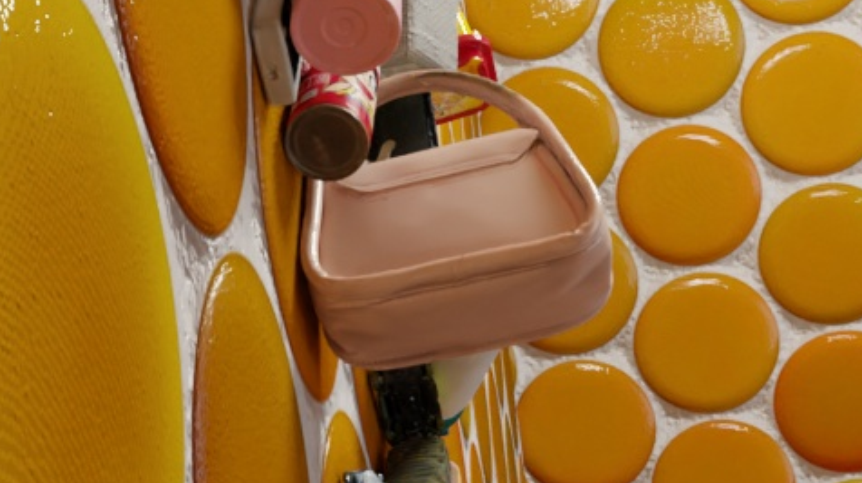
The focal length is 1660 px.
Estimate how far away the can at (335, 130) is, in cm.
107.9
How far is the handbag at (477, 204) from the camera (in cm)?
109.6
